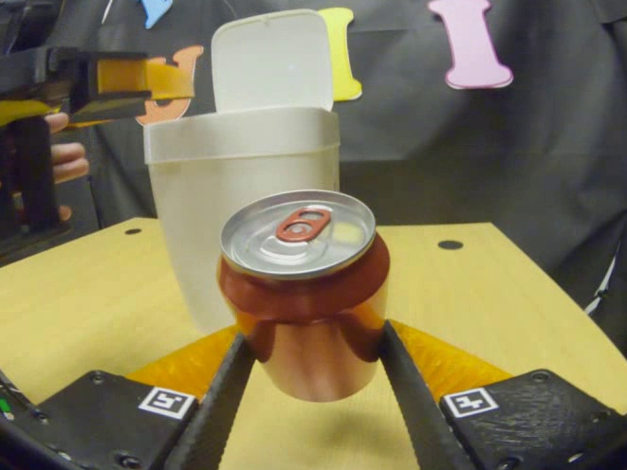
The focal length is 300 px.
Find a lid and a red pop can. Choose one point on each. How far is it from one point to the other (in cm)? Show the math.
Lid: pixel (299, 233), depth ≈ 9.6 cm
Red pop can: pixel (303, 271), depth ≈ 8.1 cm
Offset across the image ≈ 1.0 cm
Depth offset = 9.6 - 8.1 = 1.5 cm
Distance = √(offset across the image² + depth offset²) = √(1.0² + 1.5²) = 1.8 cm
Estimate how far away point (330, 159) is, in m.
0.322
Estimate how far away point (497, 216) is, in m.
0.656
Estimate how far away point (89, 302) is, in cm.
38.2
